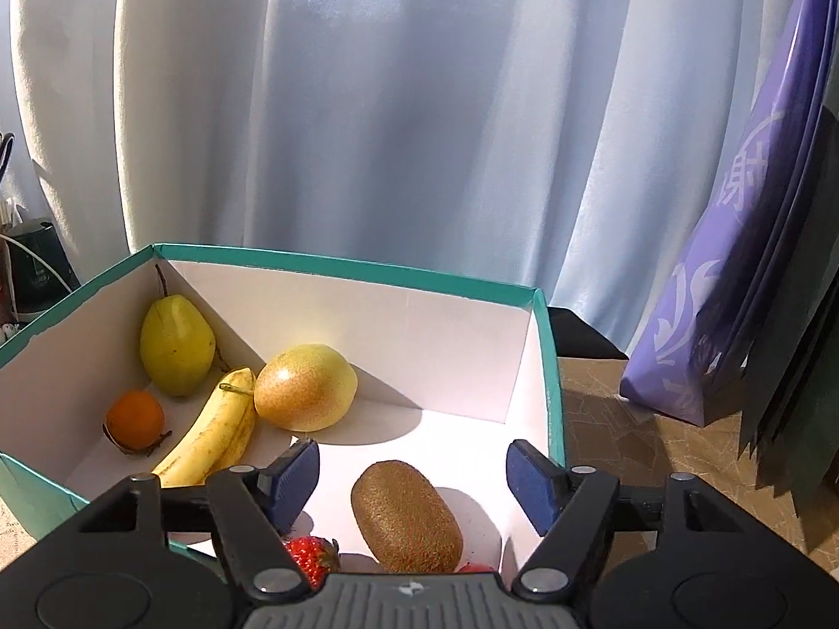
(1) If paint floods the photo upward from the bottom, does the brown kiwi near [407, 526] stay clear of it longer than the round yellow fruit near [306, 389]?
[A] yes
[B] no
Solution: B
(2) Pushing a blind up over this picture from the bottom, which disappears first: the brown kiwi near [407, 526] or the round yellow fruit near [306, 389]?
[A] the round yellow fruit
[B] the brown kiwi
Solution: B
